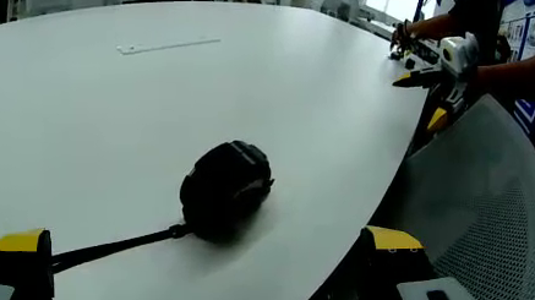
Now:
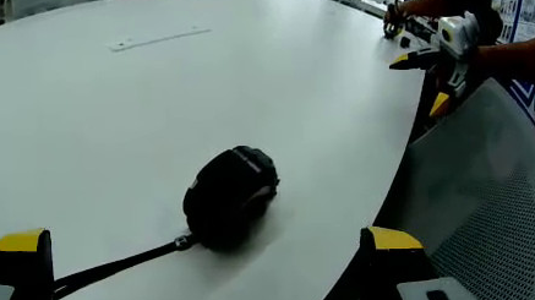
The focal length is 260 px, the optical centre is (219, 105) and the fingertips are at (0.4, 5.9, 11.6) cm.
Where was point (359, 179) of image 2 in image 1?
[355, 184]
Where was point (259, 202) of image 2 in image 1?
[254, 196]
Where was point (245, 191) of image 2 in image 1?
[239, 182]
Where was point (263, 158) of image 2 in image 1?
[258, 153]
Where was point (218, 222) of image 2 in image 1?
[212, 212]
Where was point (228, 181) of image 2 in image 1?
[223, 172]
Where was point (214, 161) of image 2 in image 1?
[212, 151]
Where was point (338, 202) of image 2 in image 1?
[333, 204]
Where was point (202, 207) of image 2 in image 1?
[197, 196]
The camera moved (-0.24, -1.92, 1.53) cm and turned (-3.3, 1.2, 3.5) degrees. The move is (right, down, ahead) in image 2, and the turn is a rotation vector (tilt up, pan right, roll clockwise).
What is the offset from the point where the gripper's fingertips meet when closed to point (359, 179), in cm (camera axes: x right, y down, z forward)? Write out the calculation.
Same point in image 1: (355, 184)
Lens distortion: large, but it mostly cancels out here
Without the rotation = (355, 184) rotated by (3.3, -1.2, -3.5) degrees = (350, 159)
Shift in y = 159 − 179 = -20 px
Pixels from centre = 159 − 105 = 54 px
Depth = (focal length × move down − pixels from centre × move ahead) ÷ shift = (260 × (-1.92) − 54 × 1.53) ÷ (-20) = (-499.2 − 82.62) ÷ (-20) = -581.82 ÷ (-20) = 29.1 cm
Right of the camera ≈ 18.1 cm
Down from the camera ≈ 9.5 cm
From the fingertips = (right, down, depth) − fingertips = (18.1, 9.5, 29.1) − (0.4, 5.9, 11.6) = (17.7, 3.6, 17.5) cm
Would the fingertips close on that exact spot? no
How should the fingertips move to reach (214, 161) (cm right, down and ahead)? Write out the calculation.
Same point in image 1: (212, 151)
Lens distortion: small
Without the rotation = (212, 151) rotated by (3.3, -1.2, -3.5) degrees = (209, 136)
Shift in y = 136 − 161 = -25 px
Pixels from centre = 136 − 105 = 31 px
Depth = (focal length × move down − pixels from centre × move ahead) ÷ shift = (260 × (-1.92) − 31 × 1.53) ÷ (-25) = (-499.2 − 47.43) ÷ (-25) = -546.63 ÷ (-25) = 21.9 cm
Right of the camera = (x − centre x) × depth ÷ focal length = (214 − 219) × 21.9 ÷ 260 = -0.4 cm
Down from the camera = (y − centre y) × depth ÷ focal length = (161 − 105) × 21.9 ÷ 260 = 4.7 cm
From the fingertips = (right, down, depth) − fingertips = (-0.4, 4.7, 21.9) − (0.4, 5.9, 11.6) = (-0.8, -1.2, 10.3) cm
Would the fingertips close on that exact spot? no
